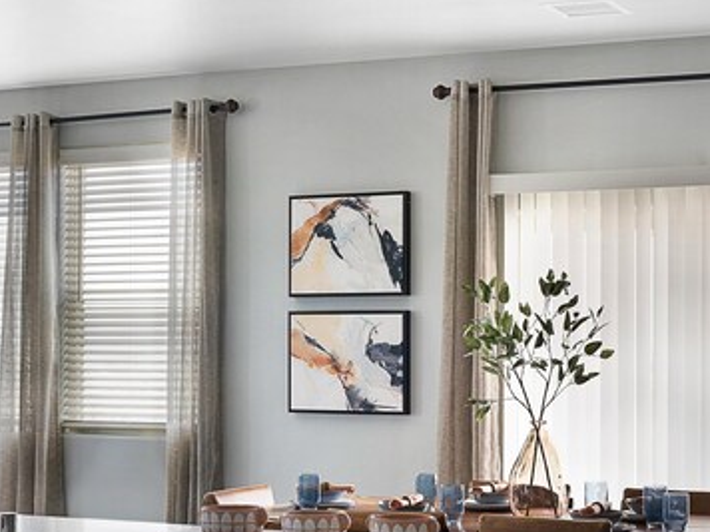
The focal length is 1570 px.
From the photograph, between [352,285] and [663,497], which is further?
[352,285]

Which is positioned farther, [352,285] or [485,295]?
[352,285]

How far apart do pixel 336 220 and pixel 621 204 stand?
144 cm

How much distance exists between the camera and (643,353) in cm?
686

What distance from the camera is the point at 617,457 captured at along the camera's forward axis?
6.90 meters

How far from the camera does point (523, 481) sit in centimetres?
566

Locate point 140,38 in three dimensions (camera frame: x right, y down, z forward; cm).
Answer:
(-96, -102, 721)

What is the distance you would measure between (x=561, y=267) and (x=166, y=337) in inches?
84.4

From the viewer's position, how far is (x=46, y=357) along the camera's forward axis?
8324 mm

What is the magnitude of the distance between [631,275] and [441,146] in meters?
1.13

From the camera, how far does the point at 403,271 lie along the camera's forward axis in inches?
293

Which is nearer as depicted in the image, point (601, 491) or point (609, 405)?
point (601, 491)

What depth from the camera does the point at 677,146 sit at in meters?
6.85

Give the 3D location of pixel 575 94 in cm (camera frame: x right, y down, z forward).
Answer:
(100, -78, 710)

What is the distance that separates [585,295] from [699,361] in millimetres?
601

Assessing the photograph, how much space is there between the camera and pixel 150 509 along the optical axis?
26.5 ft

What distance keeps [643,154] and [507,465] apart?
1.54 m

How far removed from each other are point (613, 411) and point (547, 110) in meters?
1.41

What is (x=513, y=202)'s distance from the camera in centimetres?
721

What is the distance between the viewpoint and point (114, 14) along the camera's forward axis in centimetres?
670

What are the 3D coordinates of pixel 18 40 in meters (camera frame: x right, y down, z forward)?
(-1.53, -1.03, 7.32)
